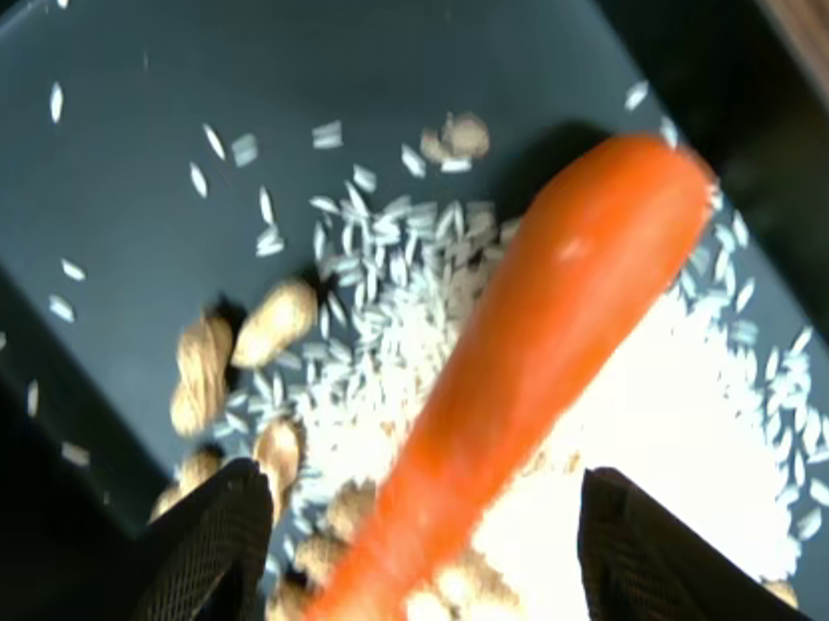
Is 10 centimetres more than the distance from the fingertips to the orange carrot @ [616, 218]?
Yes
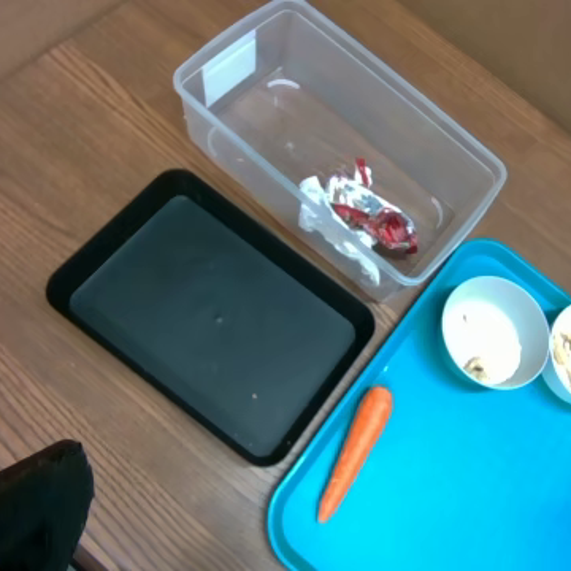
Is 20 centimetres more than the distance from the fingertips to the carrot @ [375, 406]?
No
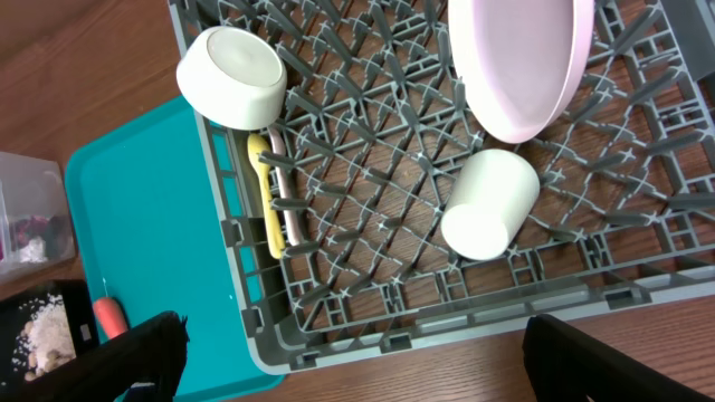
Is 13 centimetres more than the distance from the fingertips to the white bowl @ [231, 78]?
No
